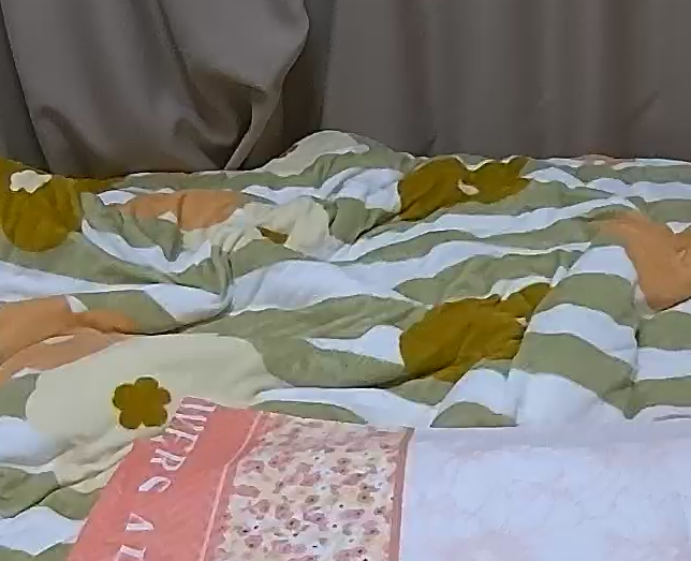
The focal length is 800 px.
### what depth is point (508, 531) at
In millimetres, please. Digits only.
435

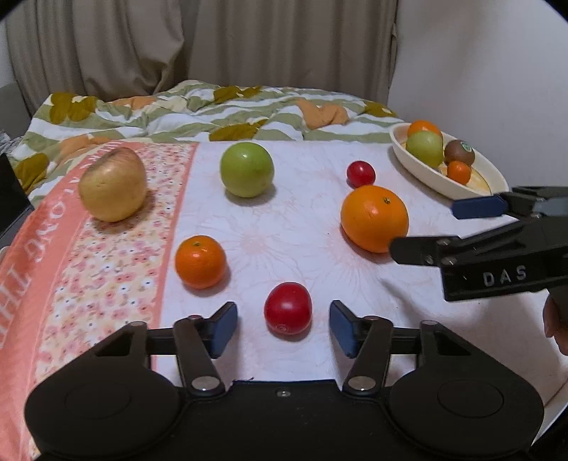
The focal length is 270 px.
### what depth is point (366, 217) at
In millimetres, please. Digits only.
195

